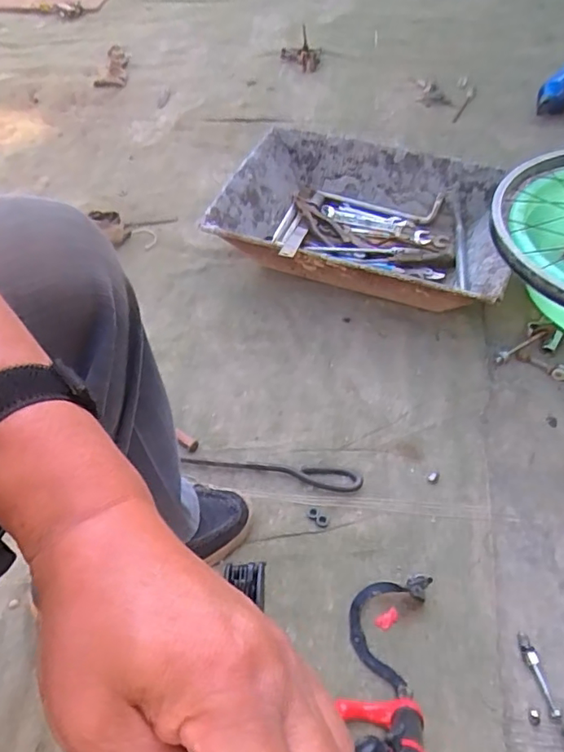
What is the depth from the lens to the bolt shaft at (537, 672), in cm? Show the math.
Opposite edges: (519, 633), (560, 720)
Actual span across the view ~ 10.1 cm
Apparent span = sqrt((560 - 519)**2 + (720 - 633)**2) = 96 px
Focal length ~ 560 px
Distance = focal length * actual span / apparent span = 560 * 10.1 / 96 = 58.9 cm
